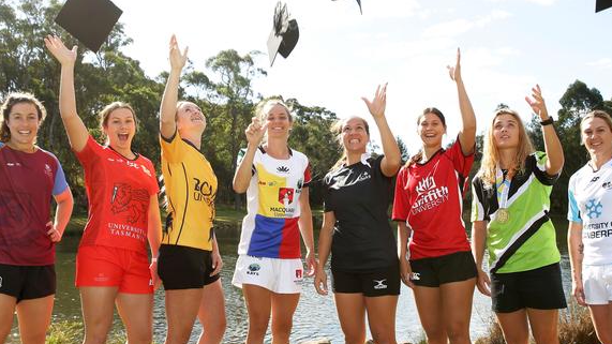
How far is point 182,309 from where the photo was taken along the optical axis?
4.37 m

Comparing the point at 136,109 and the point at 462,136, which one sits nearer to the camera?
the point at 462,136

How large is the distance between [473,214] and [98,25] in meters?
3.46

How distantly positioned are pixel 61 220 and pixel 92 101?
36932 millimetres

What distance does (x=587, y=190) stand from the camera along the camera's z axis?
4.63 metres

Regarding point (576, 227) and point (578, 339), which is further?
point (578, 339)

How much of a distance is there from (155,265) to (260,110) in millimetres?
1627

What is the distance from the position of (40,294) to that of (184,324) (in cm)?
102

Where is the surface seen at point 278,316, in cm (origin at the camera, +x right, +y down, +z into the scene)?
(-22, 115, 484)

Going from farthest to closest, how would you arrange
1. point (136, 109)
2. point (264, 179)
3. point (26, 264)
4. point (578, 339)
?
point (136, 109) > point (578, 339) > point (264, 179) > point (26, 264)

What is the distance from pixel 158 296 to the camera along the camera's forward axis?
16.8 m

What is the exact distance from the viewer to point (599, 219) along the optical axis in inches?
176

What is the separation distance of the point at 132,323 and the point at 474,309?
13.5 meters

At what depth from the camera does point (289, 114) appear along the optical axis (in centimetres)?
527

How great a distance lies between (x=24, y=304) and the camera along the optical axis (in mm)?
4236

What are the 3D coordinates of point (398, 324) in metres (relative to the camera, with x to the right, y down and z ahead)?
(2.22, 3.66, 14.65)

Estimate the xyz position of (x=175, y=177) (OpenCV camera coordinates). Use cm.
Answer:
(-98, 4, 458)

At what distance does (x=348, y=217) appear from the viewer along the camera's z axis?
4.89 meters

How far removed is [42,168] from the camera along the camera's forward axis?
448 centimetres

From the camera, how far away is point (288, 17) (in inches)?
217

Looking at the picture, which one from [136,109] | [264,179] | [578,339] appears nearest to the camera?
[264,179]

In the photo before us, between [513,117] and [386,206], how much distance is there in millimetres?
1267

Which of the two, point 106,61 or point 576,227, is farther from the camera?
point 106,61
